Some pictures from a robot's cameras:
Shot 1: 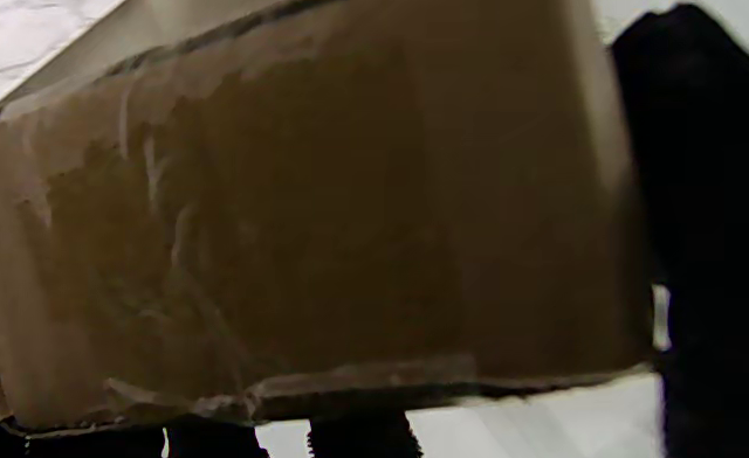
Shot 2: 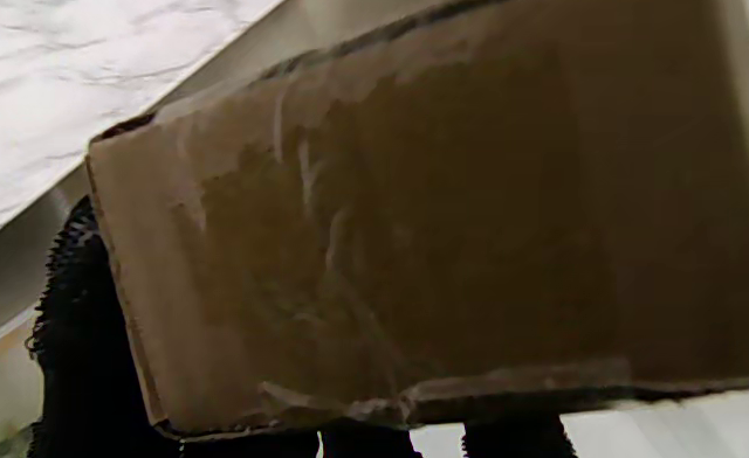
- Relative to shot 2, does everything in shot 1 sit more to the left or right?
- left
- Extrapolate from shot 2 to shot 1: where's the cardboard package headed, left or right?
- left
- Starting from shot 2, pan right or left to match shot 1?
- right
